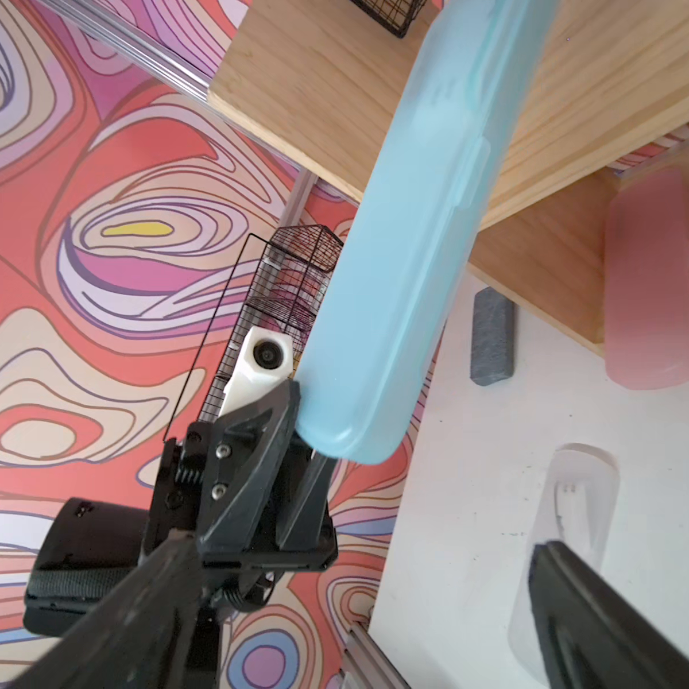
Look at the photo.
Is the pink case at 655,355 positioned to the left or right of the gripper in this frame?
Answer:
right
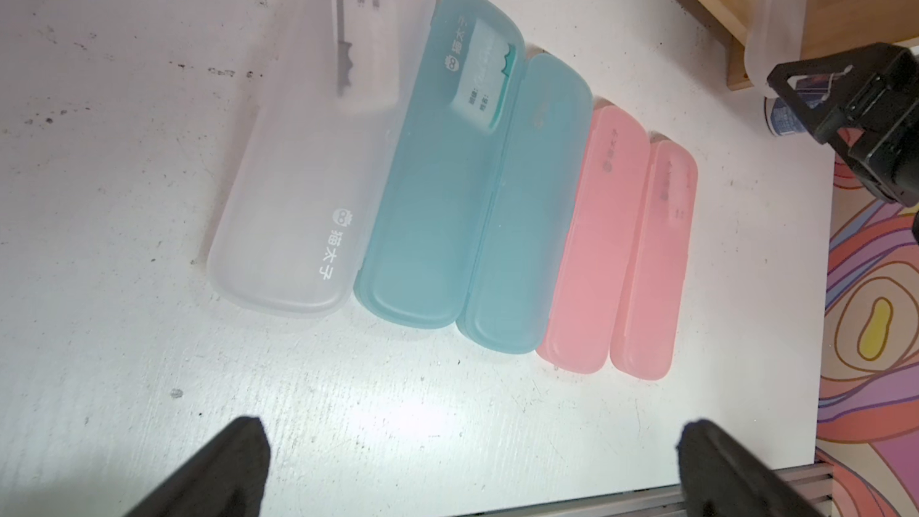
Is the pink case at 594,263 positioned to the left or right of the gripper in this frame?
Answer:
right
